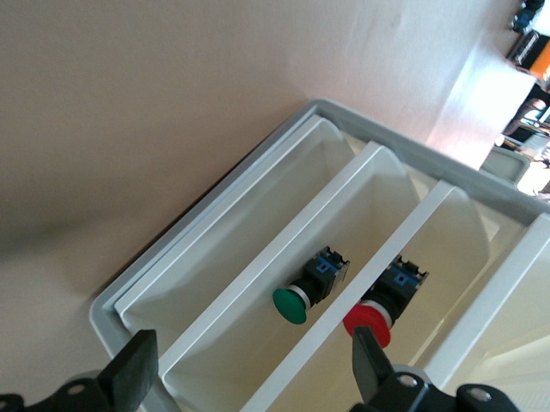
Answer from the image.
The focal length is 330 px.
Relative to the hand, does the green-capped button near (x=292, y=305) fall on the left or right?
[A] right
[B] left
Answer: A
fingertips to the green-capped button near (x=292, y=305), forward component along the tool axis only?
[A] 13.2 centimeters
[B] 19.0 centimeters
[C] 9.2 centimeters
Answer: A
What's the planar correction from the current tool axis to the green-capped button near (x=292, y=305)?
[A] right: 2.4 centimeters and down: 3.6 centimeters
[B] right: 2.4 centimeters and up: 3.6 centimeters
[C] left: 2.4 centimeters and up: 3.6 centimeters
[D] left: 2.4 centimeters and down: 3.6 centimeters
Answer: A
